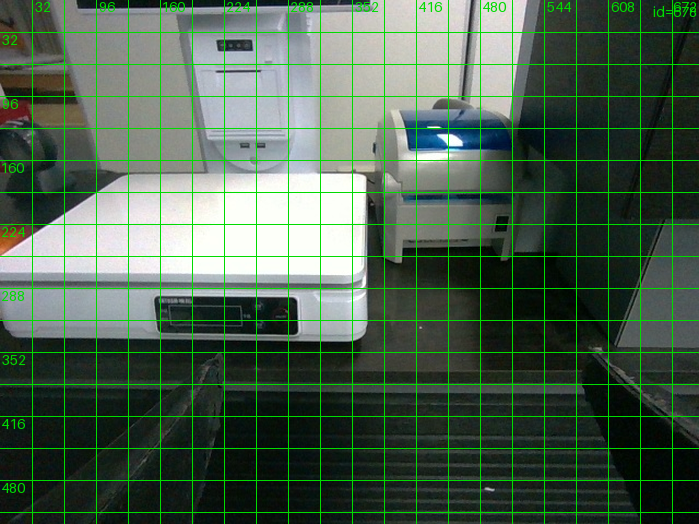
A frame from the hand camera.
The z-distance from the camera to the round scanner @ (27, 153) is 767 mm.
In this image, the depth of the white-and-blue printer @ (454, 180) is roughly 523 mm.
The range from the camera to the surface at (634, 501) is 85 mm.
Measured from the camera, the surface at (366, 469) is 473 mm away.
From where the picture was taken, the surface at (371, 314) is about 485 mm away.
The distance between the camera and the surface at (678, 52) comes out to 257 mm.
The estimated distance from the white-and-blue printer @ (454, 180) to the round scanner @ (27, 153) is 742 mm.
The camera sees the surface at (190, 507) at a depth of 85 mm.
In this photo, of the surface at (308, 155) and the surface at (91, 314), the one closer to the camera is the surface at (91, 314).
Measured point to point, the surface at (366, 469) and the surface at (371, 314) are 167 mm apart.
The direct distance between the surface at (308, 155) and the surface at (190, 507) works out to 658 mm.
